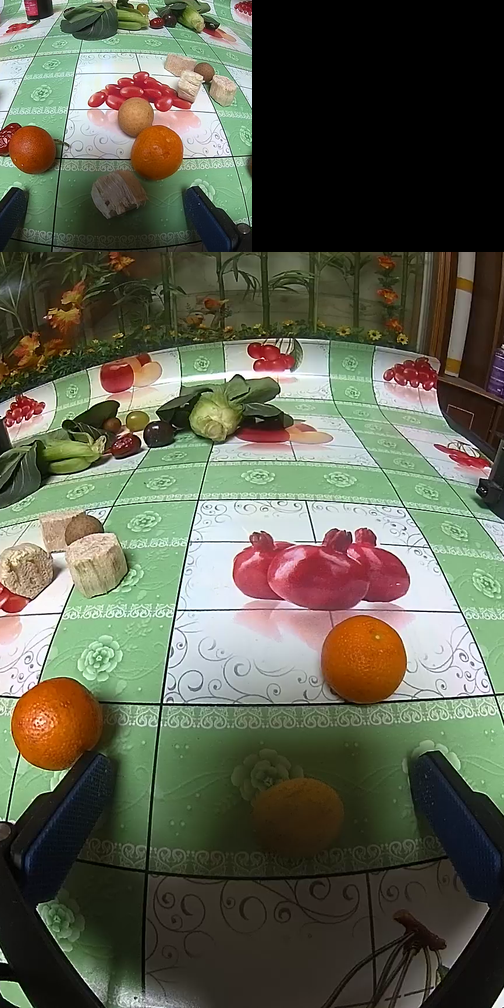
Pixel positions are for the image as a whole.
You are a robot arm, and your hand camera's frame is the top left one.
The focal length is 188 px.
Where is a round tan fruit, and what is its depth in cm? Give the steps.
Location: (135, 117)
Opposite edges: (119, 127), (150, 104)
Size in the image = √((150 - 119)² + (127 - 104)²) = 39 px
True size ≈ 2.7 cm
Depth = focal length · true size / size in the image = 188 · 2.7 / 39 = 13.0 cm
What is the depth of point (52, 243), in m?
0.094
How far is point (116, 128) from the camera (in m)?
0.143
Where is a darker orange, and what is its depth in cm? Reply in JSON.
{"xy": [32, 150], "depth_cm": 10.3}
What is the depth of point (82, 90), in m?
0.170
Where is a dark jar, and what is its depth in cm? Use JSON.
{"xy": [37, 5], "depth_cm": 27.9}
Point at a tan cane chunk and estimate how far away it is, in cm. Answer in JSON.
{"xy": [119, 198], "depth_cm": 9.1}
